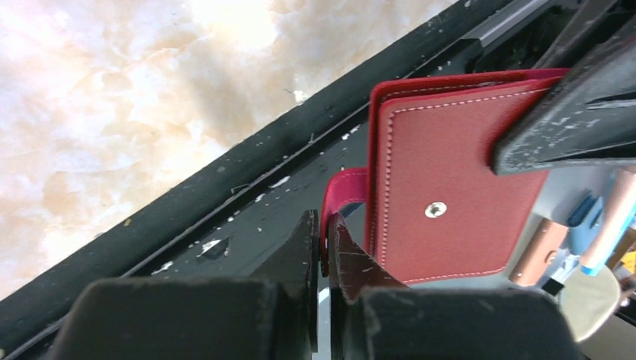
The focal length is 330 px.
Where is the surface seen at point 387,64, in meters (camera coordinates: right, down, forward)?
(0.050, -0.091, 0.253)

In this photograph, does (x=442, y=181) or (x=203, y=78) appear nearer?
(x=442, y=181)

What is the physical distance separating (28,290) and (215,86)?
15.4 cm

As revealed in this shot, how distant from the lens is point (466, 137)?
0.405 ft

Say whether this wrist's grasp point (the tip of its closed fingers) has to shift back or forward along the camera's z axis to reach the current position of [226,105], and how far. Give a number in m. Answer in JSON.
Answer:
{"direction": "forward", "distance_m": 0.040}

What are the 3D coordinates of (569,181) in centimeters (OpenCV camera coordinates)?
(36.3, 0.3, 47.2)

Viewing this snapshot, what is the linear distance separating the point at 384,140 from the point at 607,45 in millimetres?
80

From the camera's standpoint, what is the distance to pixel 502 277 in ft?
1.573

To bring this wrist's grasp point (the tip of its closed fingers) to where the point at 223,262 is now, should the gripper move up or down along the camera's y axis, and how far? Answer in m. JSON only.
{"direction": "down", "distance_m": 0.039}

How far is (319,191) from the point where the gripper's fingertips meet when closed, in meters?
0.098

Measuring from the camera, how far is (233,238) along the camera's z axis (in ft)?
0.736

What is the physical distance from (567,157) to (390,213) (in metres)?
0.073

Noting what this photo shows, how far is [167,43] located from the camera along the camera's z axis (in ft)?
0.533

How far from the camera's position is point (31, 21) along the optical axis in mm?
135

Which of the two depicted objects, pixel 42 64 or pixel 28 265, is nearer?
pixel 42 64

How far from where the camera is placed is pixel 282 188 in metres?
0.229

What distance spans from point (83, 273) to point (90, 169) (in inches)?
2.74

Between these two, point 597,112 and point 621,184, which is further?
point 621,184

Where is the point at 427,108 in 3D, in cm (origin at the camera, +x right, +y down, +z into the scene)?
(3.7, -2.6, 11.5)

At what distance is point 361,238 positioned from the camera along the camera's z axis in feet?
0.931

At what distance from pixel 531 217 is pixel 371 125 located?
0.434 meters

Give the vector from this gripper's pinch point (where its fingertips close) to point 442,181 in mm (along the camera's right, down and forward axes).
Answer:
(50, -19, -15)

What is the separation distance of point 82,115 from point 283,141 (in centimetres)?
12.0

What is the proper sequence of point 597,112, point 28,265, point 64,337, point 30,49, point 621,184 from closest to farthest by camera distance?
point 64,337 < point 597,112 < point 30,49 < point 28,265 < point 621,184

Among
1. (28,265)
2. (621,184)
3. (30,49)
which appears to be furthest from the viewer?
(621,184)

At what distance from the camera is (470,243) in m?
0.156

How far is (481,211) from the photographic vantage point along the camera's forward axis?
145mm
